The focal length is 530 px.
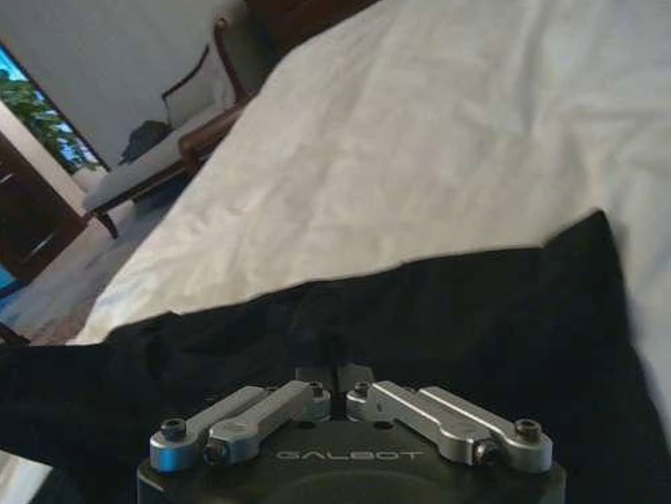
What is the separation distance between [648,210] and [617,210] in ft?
0.066

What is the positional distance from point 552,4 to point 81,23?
401.2 cm

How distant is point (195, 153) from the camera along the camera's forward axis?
1977 millimetres

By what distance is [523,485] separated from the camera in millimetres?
119

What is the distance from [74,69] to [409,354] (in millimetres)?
4489

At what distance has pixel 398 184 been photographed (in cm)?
58.6

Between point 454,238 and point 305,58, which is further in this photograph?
point 305,58

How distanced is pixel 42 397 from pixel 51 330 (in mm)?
3143

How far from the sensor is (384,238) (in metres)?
0.517

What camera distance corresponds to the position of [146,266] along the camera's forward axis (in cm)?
82.3

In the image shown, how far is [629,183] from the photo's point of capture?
0.376 metres

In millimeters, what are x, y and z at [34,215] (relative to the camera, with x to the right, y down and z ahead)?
(-2797, -339, 4742)

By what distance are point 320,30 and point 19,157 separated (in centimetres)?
332.4

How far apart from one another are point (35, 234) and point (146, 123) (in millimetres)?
1677

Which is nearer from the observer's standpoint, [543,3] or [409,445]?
[409,445]

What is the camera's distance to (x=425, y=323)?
369 millimetres

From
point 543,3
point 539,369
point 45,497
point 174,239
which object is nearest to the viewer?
point 539,369

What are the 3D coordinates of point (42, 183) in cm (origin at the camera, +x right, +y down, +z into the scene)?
(-279.0, -65.7, 486.8)

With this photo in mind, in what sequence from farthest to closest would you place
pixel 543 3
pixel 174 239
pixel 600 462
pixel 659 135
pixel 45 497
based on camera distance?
pixel 174 239 > pixel 543 3 > pixel 45 497 > pixel 659 135 > pixel 600 462

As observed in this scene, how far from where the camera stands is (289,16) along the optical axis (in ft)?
10.006

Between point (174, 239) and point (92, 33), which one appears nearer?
point (174, 239)

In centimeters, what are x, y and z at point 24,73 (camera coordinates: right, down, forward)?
(-251.3, -144.5, 412.1)

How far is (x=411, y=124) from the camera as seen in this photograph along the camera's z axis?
0.670 metres
